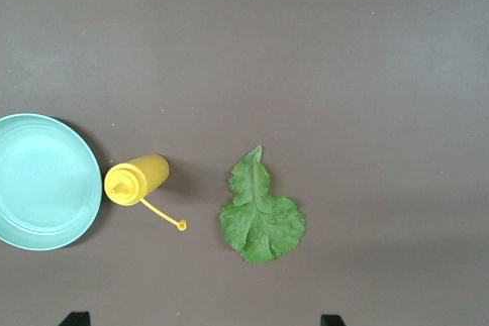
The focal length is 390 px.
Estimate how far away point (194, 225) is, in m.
0.579
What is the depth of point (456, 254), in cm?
57.4
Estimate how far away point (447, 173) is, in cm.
55.4
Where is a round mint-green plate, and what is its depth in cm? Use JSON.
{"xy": [31, 172], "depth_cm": 56.5}
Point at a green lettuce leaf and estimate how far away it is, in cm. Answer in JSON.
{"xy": [265, 225], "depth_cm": 56.5}
